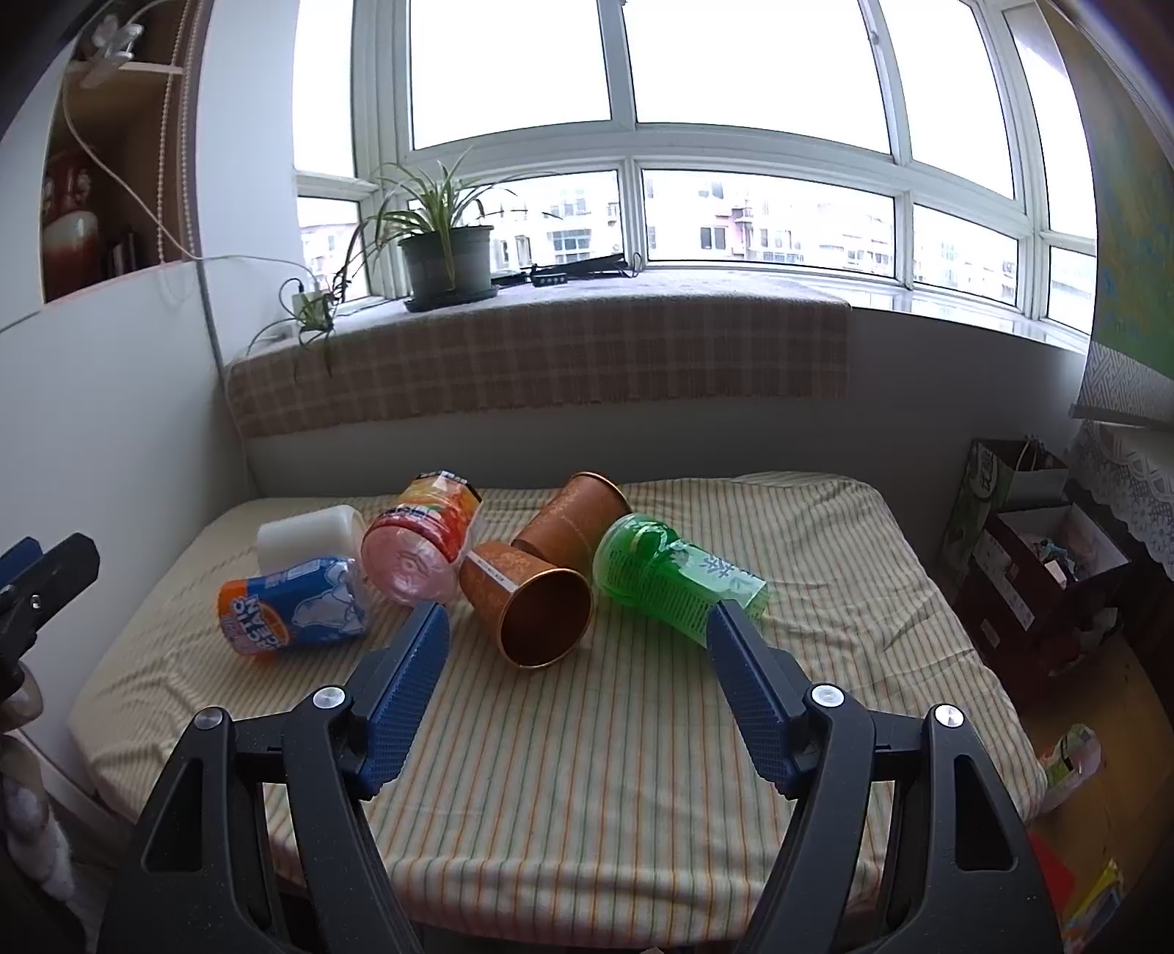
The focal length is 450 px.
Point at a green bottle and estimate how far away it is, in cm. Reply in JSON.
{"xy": [672, 579], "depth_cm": 27.7}
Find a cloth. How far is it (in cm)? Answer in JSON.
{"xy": [587, 770], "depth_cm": 21.8}
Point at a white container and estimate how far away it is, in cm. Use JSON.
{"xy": [308, 539], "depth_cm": 33.1}
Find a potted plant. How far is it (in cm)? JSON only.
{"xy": [447, 249], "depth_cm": 53.8}
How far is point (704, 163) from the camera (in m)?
0.97
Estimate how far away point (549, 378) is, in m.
0.54
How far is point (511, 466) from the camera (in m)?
0.59
